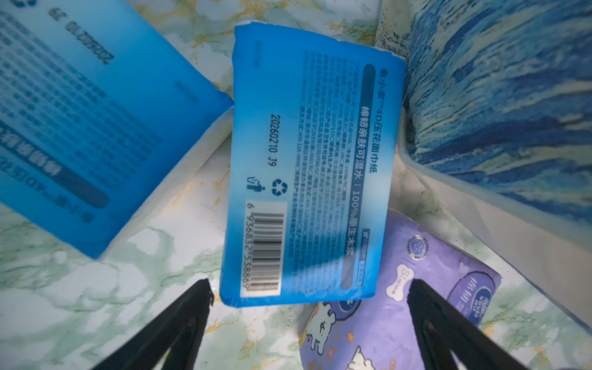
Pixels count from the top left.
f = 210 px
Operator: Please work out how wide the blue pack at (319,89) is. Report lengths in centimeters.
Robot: 7.9cm
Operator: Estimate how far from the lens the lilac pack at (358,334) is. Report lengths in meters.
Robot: 0.138m
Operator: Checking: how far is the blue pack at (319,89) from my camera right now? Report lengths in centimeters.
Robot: 9.5cm
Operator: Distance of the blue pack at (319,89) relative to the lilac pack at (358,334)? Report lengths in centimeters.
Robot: 14.6cm
